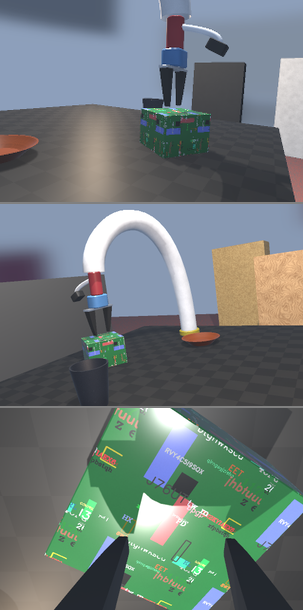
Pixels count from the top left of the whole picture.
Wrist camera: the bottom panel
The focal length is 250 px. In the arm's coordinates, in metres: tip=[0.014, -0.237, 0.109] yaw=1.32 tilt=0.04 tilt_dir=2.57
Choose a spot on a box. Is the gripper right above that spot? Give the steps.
Box: pixel (174, 504)
Spot straight below the gripper: (176, 533)
Offset right in the picture ≈ -0.002 m
Offset up in the picture ≈ 0.020 m
Picture right, in the arm's axes = (cos(yaw), sin(yaw)) = (cos(1.32), sin(1.32)) = (0.248, 0.969)
Picture up, in the arm's axes = (-sin(yaw), cos(yaw)) = (-0.969, 0.248)
Move = offset right × picture right + offset up × picture up = -0.002 × (0.248, 0.969) + 0.020 × (-0.969, 0.248) = (-0.020, 0.003) m
New position = tip + move = (0.014, -0.237) + (-0.020, 0.003) = (-0.006, -0.234) m
Distance to move = √((-0.020)² + 0.003²) = 0.02022 m
Lined up (within 0.02 m)? 0.02022 ≥ 0.02, so no
